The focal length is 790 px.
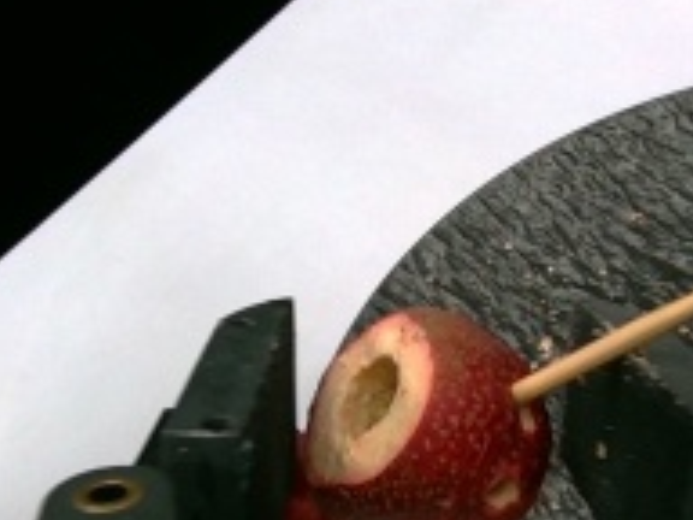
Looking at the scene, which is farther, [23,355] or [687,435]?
[23,355]

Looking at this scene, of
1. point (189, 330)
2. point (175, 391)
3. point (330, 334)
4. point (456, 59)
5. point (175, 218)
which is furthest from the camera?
point (175, 218)

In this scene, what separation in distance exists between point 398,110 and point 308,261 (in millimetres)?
92

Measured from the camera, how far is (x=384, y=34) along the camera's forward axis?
0.430 m

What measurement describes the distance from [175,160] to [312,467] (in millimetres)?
385

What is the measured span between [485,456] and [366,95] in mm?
322

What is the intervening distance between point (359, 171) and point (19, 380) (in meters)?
0.188

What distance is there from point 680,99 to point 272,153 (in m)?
0.217

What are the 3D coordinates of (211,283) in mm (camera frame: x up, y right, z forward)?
(-11, -58, 342)

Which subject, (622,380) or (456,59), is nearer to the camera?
(622,380)

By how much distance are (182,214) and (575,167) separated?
0.740 ft

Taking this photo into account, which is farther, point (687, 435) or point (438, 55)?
point (438, 55)

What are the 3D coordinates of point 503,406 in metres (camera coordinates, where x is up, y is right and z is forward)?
(-0.016, 0.018, 0.087)

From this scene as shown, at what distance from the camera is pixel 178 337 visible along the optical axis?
327mm

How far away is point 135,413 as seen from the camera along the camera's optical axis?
30.3 cm

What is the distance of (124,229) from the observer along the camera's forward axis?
1.400 feet

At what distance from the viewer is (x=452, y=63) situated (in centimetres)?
36.9

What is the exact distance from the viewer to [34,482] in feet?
1.008

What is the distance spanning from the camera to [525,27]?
356mm

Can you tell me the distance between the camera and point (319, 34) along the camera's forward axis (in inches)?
18.82

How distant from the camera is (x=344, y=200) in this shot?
0.332 metres

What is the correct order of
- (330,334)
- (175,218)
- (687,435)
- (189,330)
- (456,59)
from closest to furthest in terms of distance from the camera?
(687,435) → (330,334) → (189,330) → (456,59) → (175,218)

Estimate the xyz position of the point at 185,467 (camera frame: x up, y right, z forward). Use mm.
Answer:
(-19, -15, 73)
